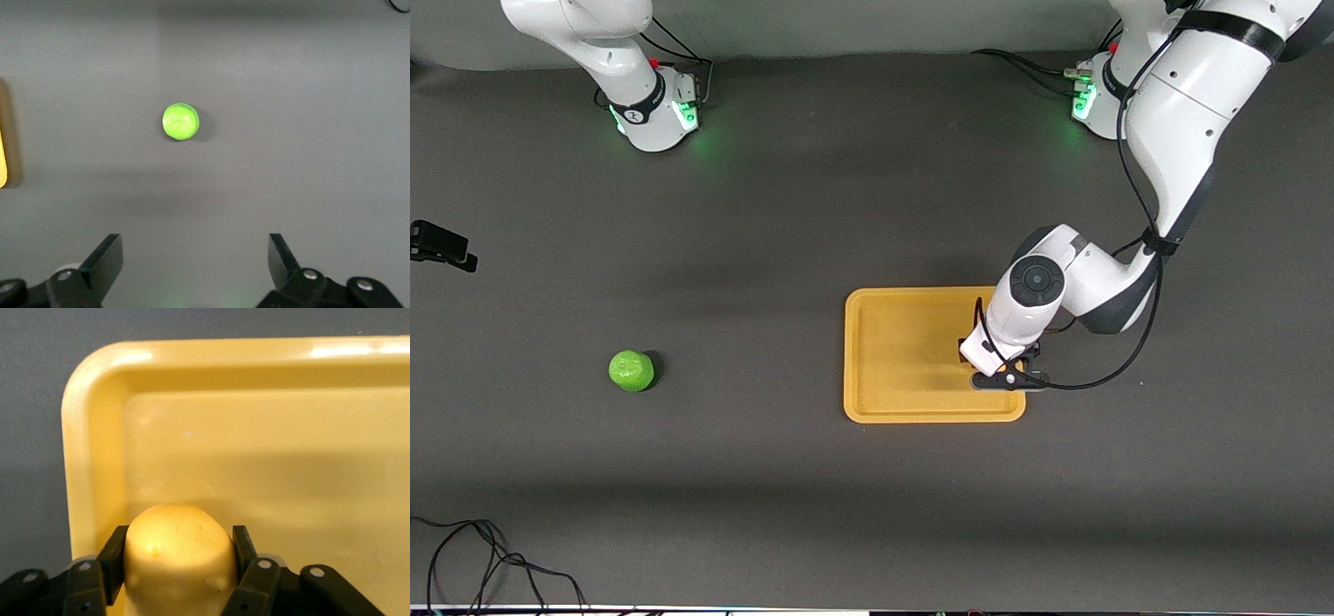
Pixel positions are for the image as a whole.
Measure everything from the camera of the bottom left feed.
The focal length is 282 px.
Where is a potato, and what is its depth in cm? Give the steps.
Pixel: (179, 547)
Edges: (124, 559), (235, 559)
Size in pixels = 235 - 124 = 111 px
Real size: about 5.4 cm
Distance = focal length * real size / size in pixels = 282 * 5.4 / 111 = 13.7 cm
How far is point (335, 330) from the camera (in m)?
0.178
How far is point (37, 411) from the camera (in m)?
0.179
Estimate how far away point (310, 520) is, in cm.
18.4
